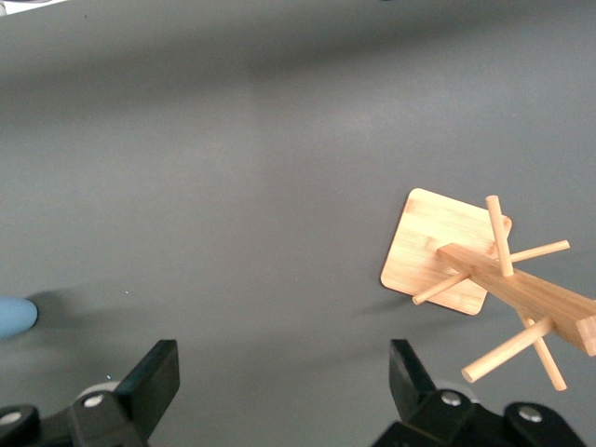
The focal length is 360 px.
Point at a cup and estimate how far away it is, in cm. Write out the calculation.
Location: (14, 316)
Edges: (19, 298), (19, 333)
Span in pixels = 333 - 298 = 35 px
Actual span ≈ 6.0 cm
Depth = focal length × actual span / span in pixels = 360 × 6.0 / 35 = 61.7 cm
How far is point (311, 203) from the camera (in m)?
0.580
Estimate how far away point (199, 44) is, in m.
0.579
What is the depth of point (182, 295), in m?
0.608
